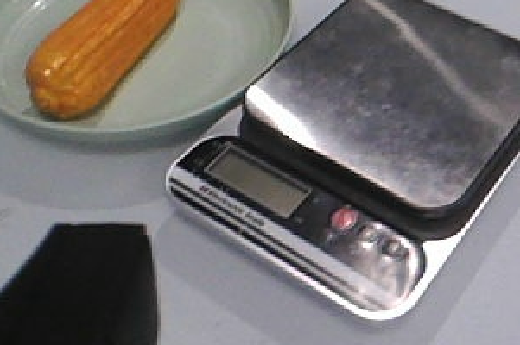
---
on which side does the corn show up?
Left.
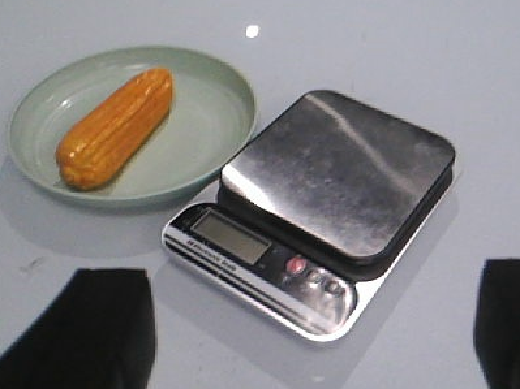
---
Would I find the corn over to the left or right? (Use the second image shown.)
Left.
